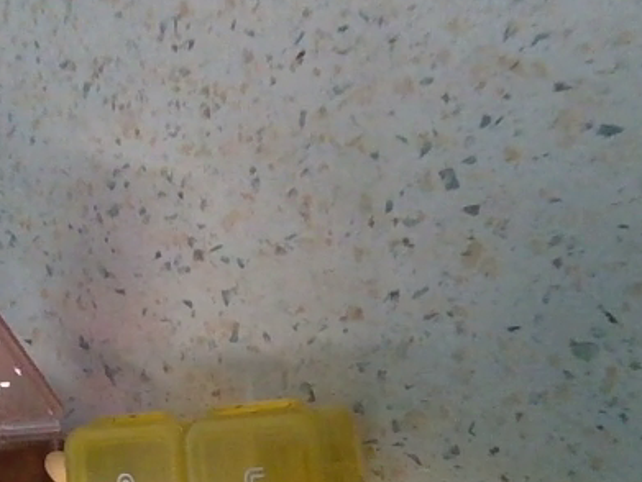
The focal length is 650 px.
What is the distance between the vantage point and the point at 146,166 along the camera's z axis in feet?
0.53

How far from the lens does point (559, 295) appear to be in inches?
4.75

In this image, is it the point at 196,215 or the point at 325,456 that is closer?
the point at 325,456

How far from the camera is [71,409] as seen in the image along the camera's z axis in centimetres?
15.8

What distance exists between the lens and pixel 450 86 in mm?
134

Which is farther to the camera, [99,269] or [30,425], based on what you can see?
[99,269]

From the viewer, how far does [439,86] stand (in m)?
0.14

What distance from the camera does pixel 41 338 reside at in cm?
16.5

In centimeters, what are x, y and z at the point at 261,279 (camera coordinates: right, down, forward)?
(-1.3, 0.9, 14.3)

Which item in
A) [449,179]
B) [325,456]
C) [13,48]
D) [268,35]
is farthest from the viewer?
[13,48]

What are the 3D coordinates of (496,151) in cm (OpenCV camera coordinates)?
(3.3, -1.7, 12.9)

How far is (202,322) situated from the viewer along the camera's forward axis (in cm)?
14.7

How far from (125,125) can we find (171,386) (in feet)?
0.22

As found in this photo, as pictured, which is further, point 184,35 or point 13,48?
point 13,48

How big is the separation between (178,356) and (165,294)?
1.6cm

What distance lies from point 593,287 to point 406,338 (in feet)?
0.11

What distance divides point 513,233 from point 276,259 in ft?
0.16

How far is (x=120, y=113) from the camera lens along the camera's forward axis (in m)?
0.17

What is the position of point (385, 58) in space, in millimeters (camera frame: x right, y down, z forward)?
(13, -38, 141)

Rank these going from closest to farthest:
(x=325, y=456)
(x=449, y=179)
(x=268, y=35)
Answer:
1. (x=325, y=456)
2. (x=449, y=179)
3. (x=268, y=35)

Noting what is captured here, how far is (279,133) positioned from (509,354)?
68mm

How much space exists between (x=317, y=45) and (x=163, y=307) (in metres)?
0.07

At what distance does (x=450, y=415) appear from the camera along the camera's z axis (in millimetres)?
124
